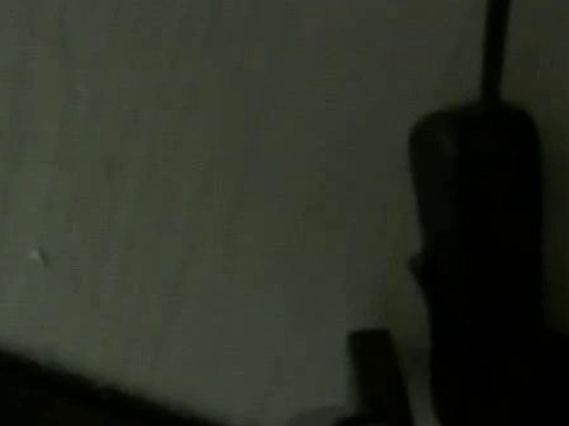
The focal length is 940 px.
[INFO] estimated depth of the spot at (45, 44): 0.157 metres.
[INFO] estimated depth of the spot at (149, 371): 0.173 metres.
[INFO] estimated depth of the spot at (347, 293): 0.166 metres.
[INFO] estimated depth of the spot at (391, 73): 0.155 metres.
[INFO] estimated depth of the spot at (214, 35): 0.155 metres.
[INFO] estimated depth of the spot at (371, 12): 0.152 metres.
